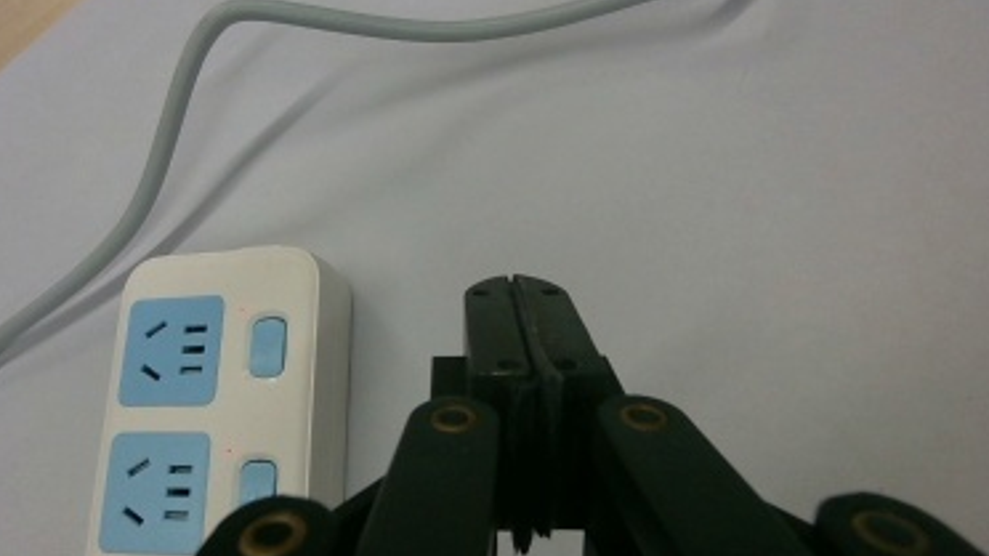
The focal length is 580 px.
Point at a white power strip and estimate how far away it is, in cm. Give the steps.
Pixel: (214, 405)
Edges: (106, 414), (343, 443)
Size in pixels = sqrt((343 - 106)**2 + (443 - 414)**2) = 239 px
Actual size ~ 7.4 cm
Distance from the camera = focal length * actual size / size in pixels = 580 * 7.4 / 239 = 18.0 cm
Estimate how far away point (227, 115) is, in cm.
23.8
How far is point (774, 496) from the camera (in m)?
0.16
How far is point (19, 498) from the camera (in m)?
0.21
